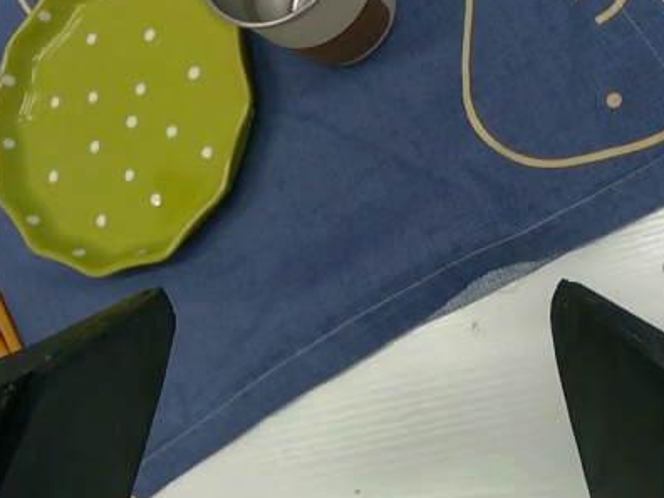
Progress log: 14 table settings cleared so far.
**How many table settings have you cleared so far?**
I have cleared 14 table settings so far.

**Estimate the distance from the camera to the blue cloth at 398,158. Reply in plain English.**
Its depth is about 337 mm.

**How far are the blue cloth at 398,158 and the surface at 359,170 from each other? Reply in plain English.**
About 22 mm, straight-line.

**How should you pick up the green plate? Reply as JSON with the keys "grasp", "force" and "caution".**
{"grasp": "pinch the rim from one side", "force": "gentle but firm", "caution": "keep it level and avoid bumping the metal cup beside it"}

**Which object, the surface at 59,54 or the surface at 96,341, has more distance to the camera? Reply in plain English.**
The surface at 59,54, I'd say.

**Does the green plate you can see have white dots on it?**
Yes, it does.

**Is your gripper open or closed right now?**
It's open.

